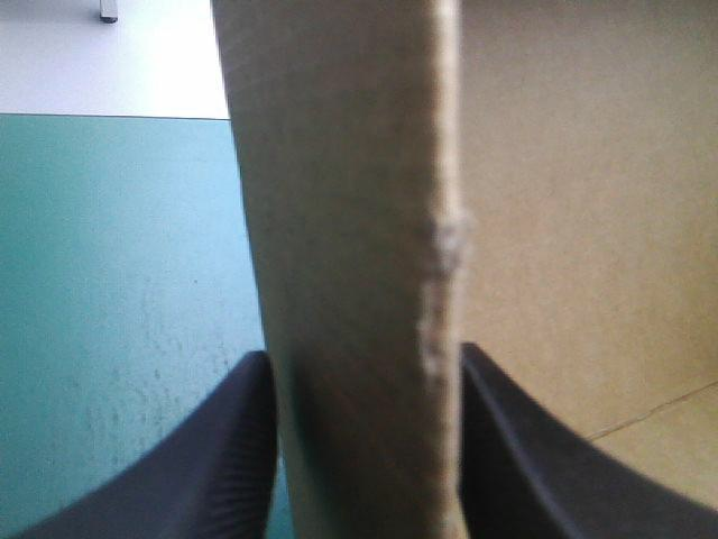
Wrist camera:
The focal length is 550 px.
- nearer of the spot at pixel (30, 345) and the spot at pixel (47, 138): The spot at pixel (30, 345).
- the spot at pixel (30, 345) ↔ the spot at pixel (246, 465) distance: 37.5 cm.
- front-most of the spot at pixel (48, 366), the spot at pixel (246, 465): The spot at pixel (246, 465).
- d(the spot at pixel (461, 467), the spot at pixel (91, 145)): 51.1 cm.
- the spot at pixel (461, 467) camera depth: 10.5 cm.
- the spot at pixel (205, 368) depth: 42.0 cm.
